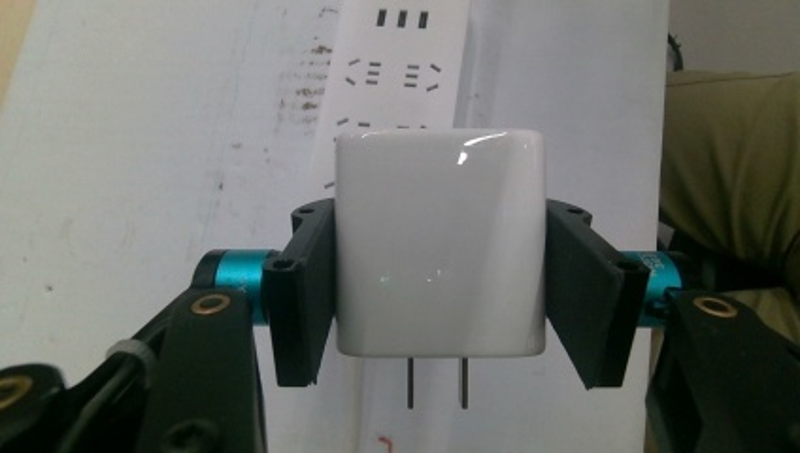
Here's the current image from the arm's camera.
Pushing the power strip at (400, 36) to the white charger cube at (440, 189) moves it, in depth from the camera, closer
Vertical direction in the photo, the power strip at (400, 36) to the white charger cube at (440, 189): down.
